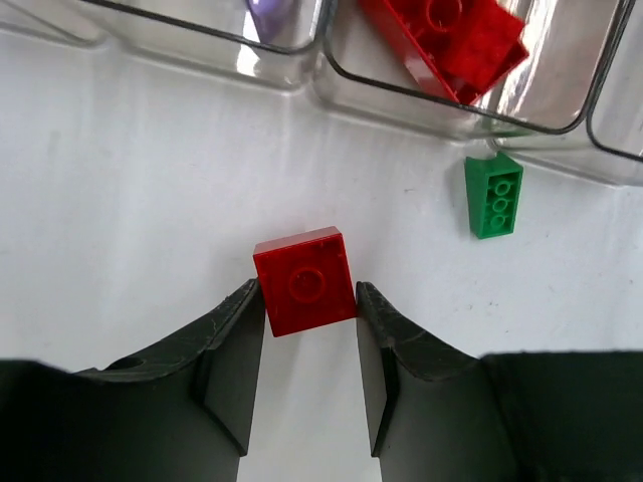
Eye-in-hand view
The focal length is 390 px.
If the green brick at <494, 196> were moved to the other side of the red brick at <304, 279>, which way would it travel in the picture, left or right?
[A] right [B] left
B
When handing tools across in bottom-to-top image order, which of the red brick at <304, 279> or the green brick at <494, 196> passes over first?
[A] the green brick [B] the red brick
B
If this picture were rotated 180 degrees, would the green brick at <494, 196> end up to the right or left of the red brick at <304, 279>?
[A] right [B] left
B
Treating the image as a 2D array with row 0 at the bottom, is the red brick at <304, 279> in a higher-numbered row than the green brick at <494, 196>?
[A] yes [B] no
B
